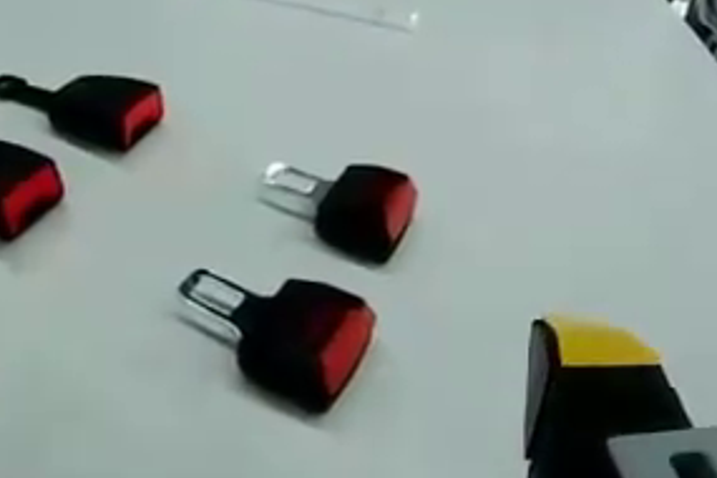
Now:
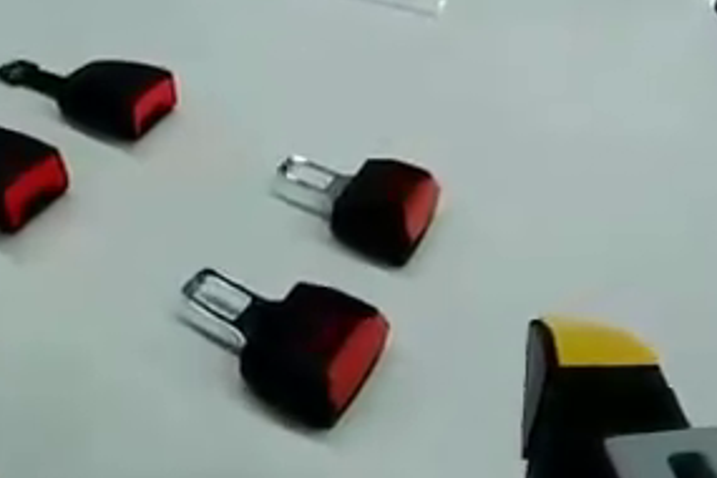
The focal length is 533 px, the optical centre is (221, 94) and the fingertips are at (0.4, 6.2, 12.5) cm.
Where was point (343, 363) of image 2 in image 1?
[334, 352]
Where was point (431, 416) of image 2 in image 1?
[418, 402]
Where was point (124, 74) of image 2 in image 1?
[112, 88]
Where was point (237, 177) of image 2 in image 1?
[224, 185]
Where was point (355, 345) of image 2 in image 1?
[345, 336]
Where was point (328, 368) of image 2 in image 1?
[321, 356]
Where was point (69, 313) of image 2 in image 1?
[68, 314]
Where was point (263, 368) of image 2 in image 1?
[259, 360]
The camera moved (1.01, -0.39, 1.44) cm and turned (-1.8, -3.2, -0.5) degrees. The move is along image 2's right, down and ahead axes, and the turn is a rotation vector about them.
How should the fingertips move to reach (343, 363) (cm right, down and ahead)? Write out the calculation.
Match in image 1: (334, 352)
Lens distortion: too large to triangulate
Depth ≈ 18.4 cm
Right of the camera ≈ 4.7 cm
Down from the camera ≈ 10.4 cm
From the fingertips = (right, down, depth) - fingertips = (4.7, 10.4, 18.4) - (0.4, 6.2, 12.5) = (4.3, 4.2, 5.9) cm
Is that point where the fingertips would close? no
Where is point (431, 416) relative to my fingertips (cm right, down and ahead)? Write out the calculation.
Match in image 1: (418, 402)
Lens distortion: too large to triangulate
Depth ≈ 18.3 cm
Right of the camera ≈ 8.9 cm
Down from the camera ≈ 13.7 cm
From the fingertips = (right, down, depth) - fingertips = (8.9, 13.7, 18.3) - (0.4, 6.2, 12.5) = (8.5, 7.5, 5.8) cm
Is that point where the fingertips would close? no
